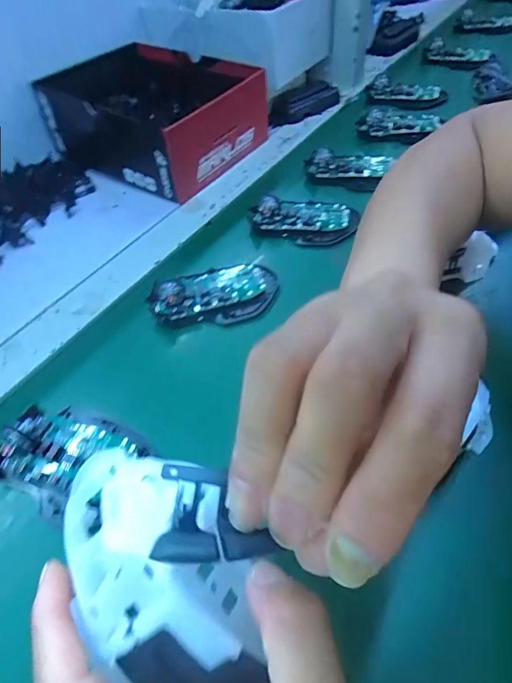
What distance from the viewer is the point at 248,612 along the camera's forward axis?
0.131 metres

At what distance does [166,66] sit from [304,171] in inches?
11.46

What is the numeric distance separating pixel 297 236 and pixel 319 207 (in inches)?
2.10

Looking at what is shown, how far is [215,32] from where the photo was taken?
1.891ft

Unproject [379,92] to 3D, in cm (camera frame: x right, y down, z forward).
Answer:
(18.6, -37.5, 62.3)

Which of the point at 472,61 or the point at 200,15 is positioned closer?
the point at 200,15

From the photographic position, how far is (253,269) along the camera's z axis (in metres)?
0.396

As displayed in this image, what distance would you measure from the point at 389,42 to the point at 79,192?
619mm

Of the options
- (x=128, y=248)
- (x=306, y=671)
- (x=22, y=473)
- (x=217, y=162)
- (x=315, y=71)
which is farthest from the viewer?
(x=315, y=71)

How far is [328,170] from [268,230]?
0.123 meters

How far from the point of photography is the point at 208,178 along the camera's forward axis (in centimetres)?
51.7

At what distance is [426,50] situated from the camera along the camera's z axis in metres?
0.712

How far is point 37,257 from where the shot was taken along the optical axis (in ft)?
1.527

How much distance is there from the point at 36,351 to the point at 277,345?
33.0cm

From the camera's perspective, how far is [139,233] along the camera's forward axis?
48.4 cm

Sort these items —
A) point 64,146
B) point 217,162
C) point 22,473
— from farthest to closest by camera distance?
point 64,146 → point 217,162 → point 22,473

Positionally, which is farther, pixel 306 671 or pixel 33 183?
pixel 33 183

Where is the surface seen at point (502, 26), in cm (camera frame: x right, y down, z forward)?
(44.2, -56.3, 74.2)

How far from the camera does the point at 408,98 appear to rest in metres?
0.606

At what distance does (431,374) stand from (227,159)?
49.5 cm

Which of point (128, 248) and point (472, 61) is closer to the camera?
point (128, 248)

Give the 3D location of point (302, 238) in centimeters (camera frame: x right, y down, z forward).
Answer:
(4.8, -10.5, 42.6)

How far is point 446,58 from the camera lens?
2.259 feet
